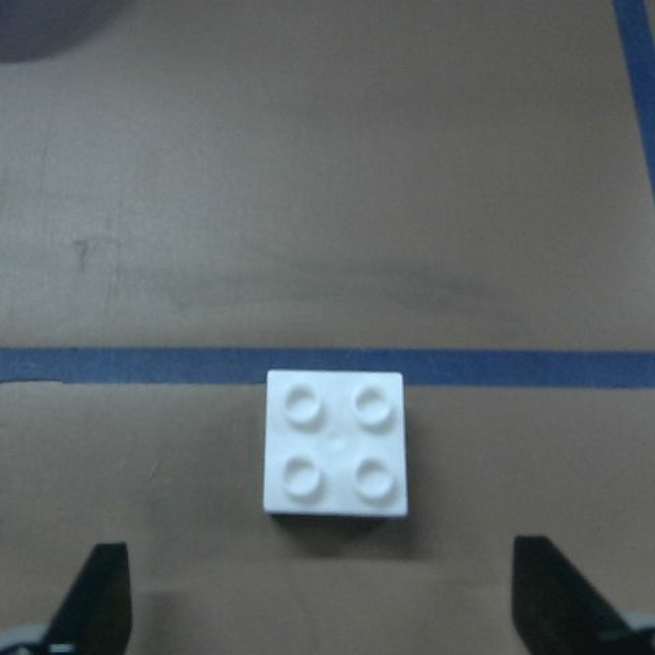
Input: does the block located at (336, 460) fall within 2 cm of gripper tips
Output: no
